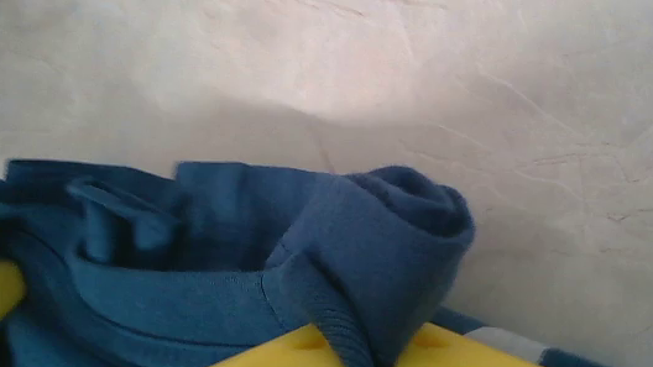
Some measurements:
After rotating the image a quarter turn to the left, would the collar seen at (158, 294) sit below or above the rolled hem seen at (393, 232)? Return JSON.
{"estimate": "below"}
If the collar seen at (158, 294) is ranked as less distant from the camera than the rolled hem seen at (393, 232), is that ranking wrong or correct? Return JSON.
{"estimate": "wrong"}
If the photo is revealed on screen with a downward wipe, which of the rolled hem seen at (393, 232) or the collar seen at (158, 294) shows up first? Return JSON.
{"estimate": "the rolled hem"}
In a camera frame with z pointing forward, is the z-offset from the collar seen at (158, 294) to the rolled hem seen at (393, 232) positive or negative? Return JSON.
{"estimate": "negative"}
If the image were flipped top to bottom before planning, on which side, left or right, would the collar seen at (158, 294) appear? Return JSON.
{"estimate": "left"}
If the picture were mirrored top-to-bottom, would the rolled hem seen at (393, 232) then sit nearer the top edge than the collar seen at (158, 294)? Return JSON.
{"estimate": "no"}
